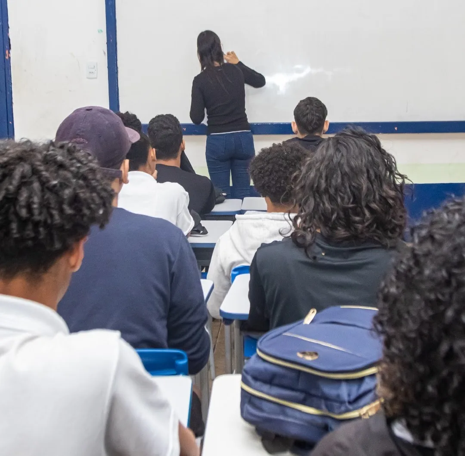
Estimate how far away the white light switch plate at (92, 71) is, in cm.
451.6
